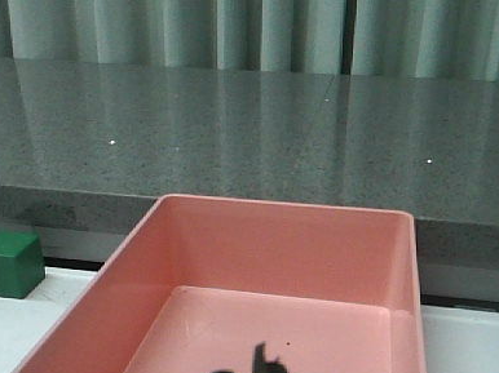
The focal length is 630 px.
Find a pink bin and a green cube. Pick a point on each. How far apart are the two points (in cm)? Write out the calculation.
Pink bin: pixel (213, 276), depth: about 63.8 cm
Green cube: pixel (7, 261), depth: about 62.2 cm
Offset across the image: about 20.1 cm
Depth offset = 63.8 - 62.2 = 1.6 cm
Total distance = sqrt(offset across the image^2 + depth offset^2) = sqrt(20.1^2 + 1.6^2) = 20.2 cm
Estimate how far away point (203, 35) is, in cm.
122.1
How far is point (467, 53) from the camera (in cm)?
112.9
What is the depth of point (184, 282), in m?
0.648
